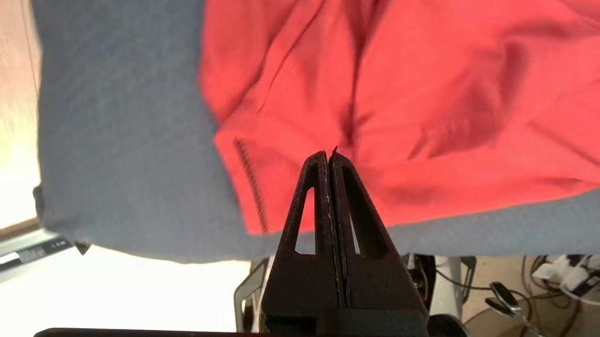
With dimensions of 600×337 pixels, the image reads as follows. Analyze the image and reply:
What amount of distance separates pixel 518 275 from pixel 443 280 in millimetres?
589

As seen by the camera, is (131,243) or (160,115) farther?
(131,243)

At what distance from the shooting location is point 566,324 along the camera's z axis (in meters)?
1.14

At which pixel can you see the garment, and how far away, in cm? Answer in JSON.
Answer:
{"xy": [422, 93], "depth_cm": 18.0}

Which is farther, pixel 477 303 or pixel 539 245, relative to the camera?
pixel 477 303

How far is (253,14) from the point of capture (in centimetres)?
14.3

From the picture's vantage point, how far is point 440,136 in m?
0.19

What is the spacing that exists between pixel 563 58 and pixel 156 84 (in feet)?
0.76

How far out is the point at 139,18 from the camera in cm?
15.0

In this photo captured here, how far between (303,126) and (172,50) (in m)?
0.08

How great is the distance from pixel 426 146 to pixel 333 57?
8.0 centimetres

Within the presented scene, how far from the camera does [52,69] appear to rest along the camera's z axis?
16.7 cm

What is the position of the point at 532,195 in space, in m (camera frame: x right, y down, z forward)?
(0.177, 0.018, 0.227)

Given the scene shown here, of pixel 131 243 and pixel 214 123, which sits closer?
pixel 214 123

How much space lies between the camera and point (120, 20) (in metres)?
0.15

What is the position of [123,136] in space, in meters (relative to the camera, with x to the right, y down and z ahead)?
(-0.100, -0.020, 0.173)

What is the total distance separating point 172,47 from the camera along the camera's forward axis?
0.505ft

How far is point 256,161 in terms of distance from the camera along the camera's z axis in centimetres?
17.5
